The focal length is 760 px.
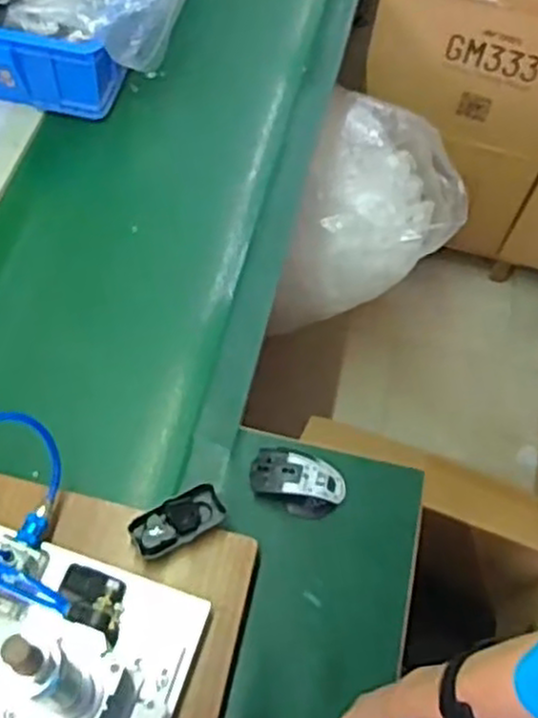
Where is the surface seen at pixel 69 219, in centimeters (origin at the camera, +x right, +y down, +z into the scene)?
(-31.1, -21.6, 116.4)

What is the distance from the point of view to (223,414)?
3.274 ft

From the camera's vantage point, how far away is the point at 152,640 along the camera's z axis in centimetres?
78.1

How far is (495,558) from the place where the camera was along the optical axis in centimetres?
130.8

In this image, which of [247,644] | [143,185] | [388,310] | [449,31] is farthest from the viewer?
[388,310]

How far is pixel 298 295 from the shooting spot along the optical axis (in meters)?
1.534

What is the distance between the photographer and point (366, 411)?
1.932m

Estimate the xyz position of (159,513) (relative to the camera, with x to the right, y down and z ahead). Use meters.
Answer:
(-0.127, 0.178, 0.869)

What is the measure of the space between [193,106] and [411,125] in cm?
41.1

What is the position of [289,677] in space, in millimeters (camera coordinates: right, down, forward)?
(21, 351, 837)

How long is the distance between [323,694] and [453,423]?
125.3 centimetres

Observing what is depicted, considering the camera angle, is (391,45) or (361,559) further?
(391,45)

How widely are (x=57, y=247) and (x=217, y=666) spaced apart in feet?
2.156

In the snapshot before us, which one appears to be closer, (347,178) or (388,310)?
(347,178)

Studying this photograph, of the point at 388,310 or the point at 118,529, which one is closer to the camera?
the point at 118,529

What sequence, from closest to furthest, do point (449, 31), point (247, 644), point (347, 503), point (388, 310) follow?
point (247, 644) < point (347, 503) < point (449, 31) < point (388, 310)

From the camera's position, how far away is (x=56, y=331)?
1.090 metres

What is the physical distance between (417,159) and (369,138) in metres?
0.103

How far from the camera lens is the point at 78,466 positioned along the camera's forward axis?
982mm

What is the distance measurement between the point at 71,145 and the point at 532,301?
1326 millimetres

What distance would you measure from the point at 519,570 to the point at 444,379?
0.786 m

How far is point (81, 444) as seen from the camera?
1.006 meters

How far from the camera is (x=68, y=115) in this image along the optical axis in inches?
49.69
